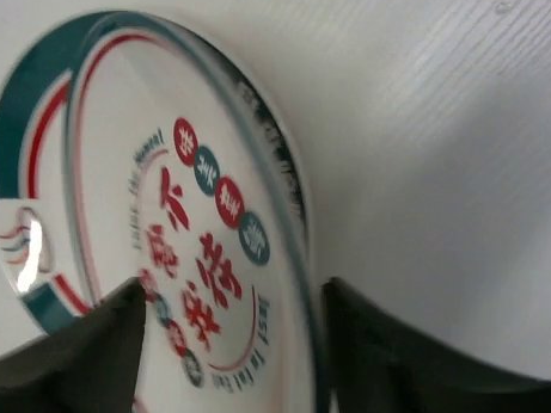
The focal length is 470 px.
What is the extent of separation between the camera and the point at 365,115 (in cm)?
19.6

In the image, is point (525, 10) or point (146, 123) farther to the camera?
point (146, 123)

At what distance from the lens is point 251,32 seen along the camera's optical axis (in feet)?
0.676

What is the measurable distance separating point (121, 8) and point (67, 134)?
71 mm

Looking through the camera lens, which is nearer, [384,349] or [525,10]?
[384,349]

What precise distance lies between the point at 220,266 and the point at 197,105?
0.238ft

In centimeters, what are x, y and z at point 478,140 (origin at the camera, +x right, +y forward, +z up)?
(7.6, 18.2, 2.5)

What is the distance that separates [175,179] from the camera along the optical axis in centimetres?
21.5

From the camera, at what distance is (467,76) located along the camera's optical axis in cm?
18.0

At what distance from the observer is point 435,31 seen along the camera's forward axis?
0.592 ft

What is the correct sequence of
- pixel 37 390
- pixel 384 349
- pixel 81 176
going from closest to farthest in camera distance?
pixel 37 390
pixel 384 349
pixel 81 176

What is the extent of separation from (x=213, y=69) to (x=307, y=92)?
4.2 centimetres

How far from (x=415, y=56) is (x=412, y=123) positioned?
0.025 metres

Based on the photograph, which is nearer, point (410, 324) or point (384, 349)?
point (384, 349)

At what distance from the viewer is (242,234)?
0.195 m

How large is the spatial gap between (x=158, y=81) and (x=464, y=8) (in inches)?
4.89

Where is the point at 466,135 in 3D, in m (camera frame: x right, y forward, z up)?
(0.072, 0.184, 0.027)

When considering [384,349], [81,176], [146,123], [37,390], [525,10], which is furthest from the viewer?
[81,176]

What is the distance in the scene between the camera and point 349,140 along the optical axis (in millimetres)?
200

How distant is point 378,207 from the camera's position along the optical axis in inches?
7.93

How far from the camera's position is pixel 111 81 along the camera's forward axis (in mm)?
223

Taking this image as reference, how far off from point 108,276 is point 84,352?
184mm

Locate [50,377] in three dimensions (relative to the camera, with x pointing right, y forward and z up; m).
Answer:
(-0.036, 0.072, -0.027)
